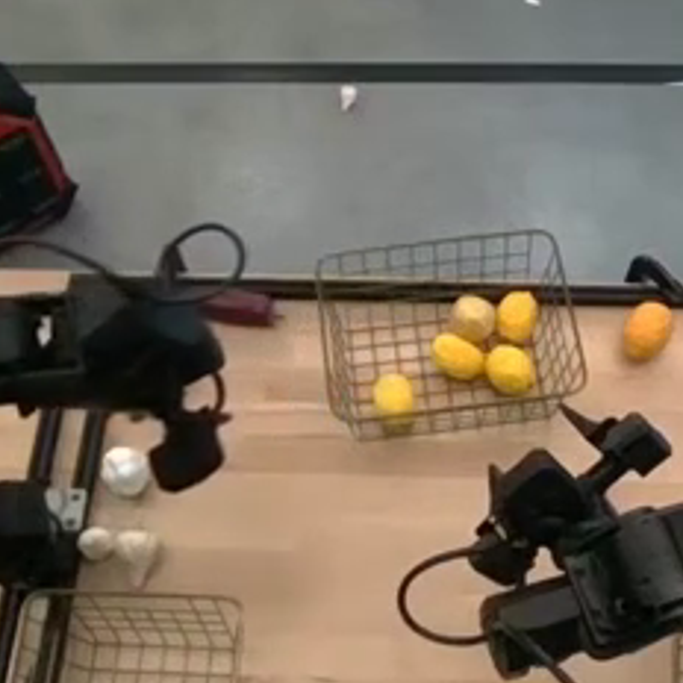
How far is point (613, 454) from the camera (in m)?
0.72
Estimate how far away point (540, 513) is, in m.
0.69
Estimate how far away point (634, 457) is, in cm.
72.1
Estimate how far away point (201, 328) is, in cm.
79.2
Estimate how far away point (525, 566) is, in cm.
76.8
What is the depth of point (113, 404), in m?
0.77
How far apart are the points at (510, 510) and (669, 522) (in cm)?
12.6
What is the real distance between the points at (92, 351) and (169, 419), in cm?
12.6
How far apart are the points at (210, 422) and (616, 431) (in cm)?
36.0
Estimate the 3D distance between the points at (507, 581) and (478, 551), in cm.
4.1
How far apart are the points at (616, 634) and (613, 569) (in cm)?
5.1
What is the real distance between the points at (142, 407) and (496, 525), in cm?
32.7
